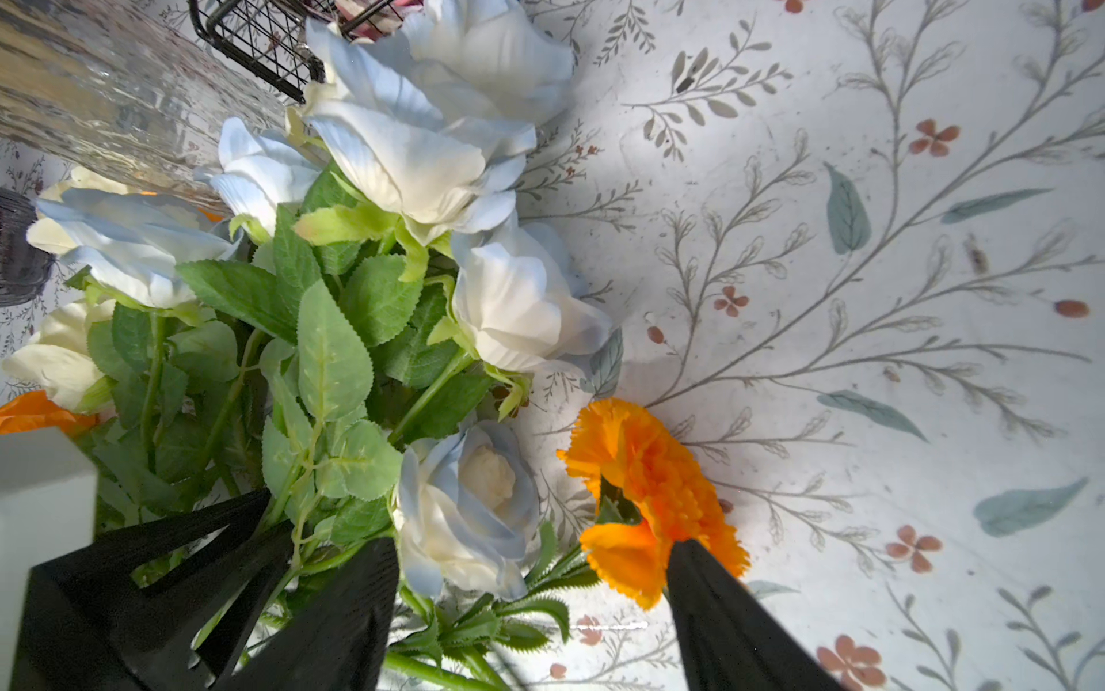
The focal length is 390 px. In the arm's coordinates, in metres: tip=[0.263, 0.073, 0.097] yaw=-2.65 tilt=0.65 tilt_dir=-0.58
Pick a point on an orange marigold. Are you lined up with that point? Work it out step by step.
Orange marigold: at (651, 479)
Where the gripper would land if lowered straight down: (594, 488)
Offset right in the image: about 0.024 m
Offset up in the image: about 0.010 m
Image right, in the arm's axes = (cos(yaw), sin(yaw)) = (cos(-2.65), sin(-2.65)) = (-0.882, -0.472)
Image up, in the arm's axes = (-sin(yaw), cos(yaw)) = (0.472, -0.882)
Move = offset right * image right + offset up * image up = 0.024 * (-0.882, -0.472) + 0.010 * (0.472, -0.882) = (-0.016, -0.020) m
New position = tip + move = (0.263, 0.073) + (-0.016, -0.020) = (0.247, 0.053) m
Distance to move = sqrt((-0.016)^2 + (-0.020)^2) = 0.026 m
Lined up (within 0.02 m)? 0.026 >= 0.02, so no
